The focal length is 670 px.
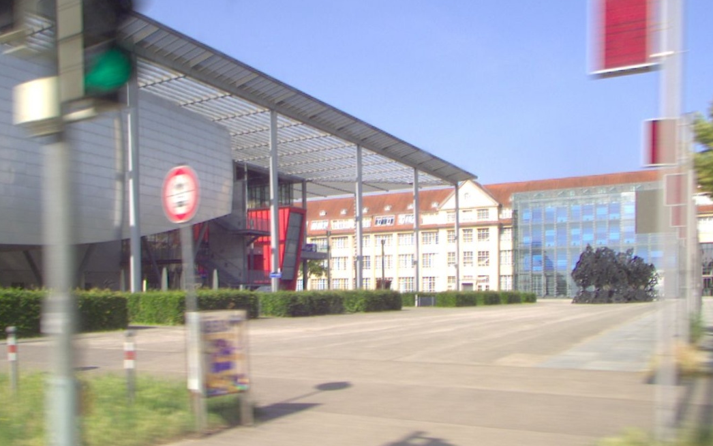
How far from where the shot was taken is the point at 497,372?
11533mm

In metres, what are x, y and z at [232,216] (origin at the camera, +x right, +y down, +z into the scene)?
(-10.66, -0.51, 57.15)

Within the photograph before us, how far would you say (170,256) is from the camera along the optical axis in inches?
2269

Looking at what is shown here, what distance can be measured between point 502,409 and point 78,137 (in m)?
6.53

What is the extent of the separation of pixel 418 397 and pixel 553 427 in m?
2.43

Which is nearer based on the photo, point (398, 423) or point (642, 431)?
point (642, 431)

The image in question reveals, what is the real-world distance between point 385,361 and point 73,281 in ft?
34.4

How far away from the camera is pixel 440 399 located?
29.4 ft

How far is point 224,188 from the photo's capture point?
51.7 m

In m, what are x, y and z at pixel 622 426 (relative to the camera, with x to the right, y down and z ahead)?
(2.83, 2.11, 7.28)

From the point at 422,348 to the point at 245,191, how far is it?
4266cm

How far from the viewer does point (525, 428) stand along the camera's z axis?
7.16 metres

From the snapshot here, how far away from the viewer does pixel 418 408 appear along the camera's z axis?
27.2 feet

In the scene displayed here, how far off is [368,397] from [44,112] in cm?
689

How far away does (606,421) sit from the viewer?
296 inches

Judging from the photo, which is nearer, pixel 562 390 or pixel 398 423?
pixel 398 423

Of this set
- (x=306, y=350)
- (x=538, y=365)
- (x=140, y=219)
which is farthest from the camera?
(x=140, y=219)

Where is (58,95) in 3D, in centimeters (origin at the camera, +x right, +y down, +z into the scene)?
(-136, -56, 302)

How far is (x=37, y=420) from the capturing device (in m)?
7.14

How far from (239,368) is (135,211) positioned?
36.0 m

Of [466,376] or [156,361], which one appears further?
[156,361]

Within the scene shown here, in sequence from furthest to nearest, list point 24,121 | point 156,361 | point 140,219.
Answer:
point 140,219 → point 156,361 → point 24,121

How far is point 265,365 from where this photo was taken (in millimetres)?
12813
